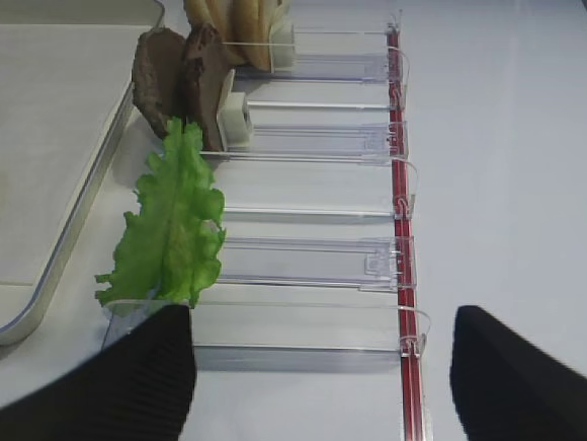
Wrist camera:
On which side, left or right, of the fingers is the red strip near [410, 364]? Right.
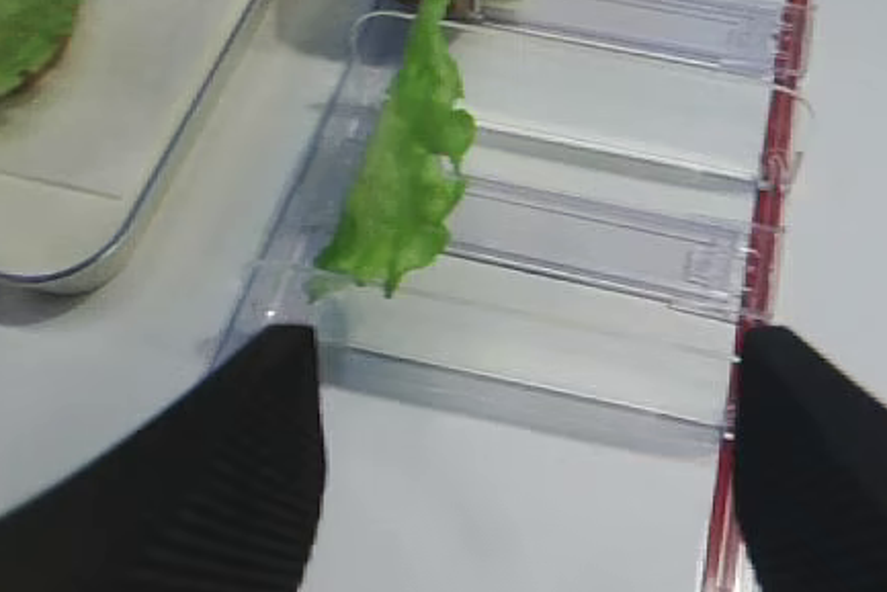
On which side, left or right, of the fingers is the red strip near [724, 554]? Right.
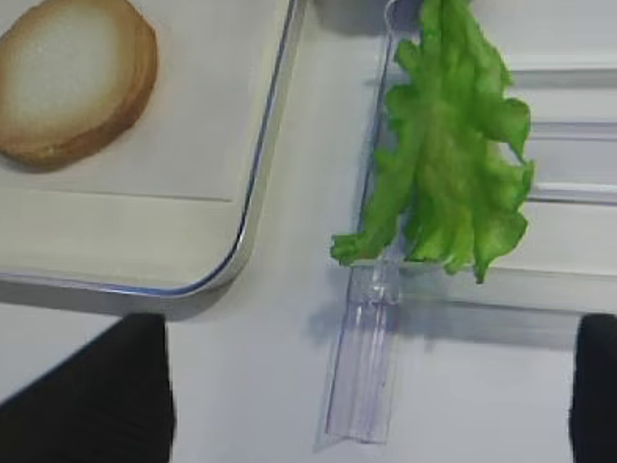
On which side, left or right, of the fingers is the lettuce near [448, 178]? Right.
